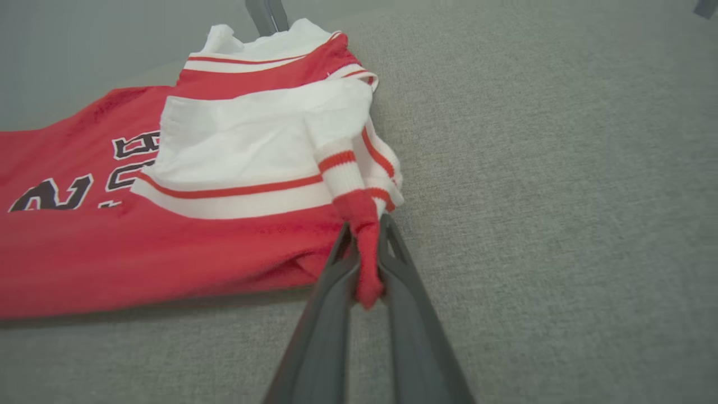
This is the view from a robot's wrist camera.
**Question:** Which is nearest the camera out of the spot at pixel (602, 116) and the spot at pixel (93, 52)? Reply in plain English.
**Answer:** Between the spot at pixel (602, 116) and the spot at pixel (93, 52), the lens is nearest to the spot at pixel (602, 116).

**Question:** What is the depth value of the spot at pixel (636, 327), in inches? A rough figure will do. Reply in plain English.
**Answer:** The distance between the lens and the spot at pixel (636, 327) is 4 inches.

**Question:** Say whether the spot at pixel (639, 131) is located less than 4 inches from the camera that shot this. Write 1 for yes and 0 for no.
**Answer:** 0

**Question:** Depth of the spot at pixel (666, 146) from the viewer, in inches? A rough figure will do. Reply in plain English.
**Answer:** Relative to the camera, the spot at pixel (666, 146) sits at a depth of 5 inches.

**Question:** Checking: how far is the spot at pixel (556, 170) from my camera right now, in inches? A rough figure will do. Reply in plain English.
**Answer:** Seen from the camera, the spot at pixel (556, 170) lies at a depth of 5 inches.

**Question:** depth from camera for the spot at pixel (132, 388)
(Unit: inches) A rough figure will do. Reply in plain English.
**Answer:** In this image, the depth of the spot at pixel (132, 388) is roughly 5 inches.

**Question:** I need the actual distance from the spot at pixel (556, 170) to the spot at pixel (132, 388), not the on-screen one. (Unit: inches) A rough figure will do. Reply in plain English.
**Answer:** The distance separating the spot at pixel (556, 170) and the spot at pixel (132, 388) is roughly 9 inches.

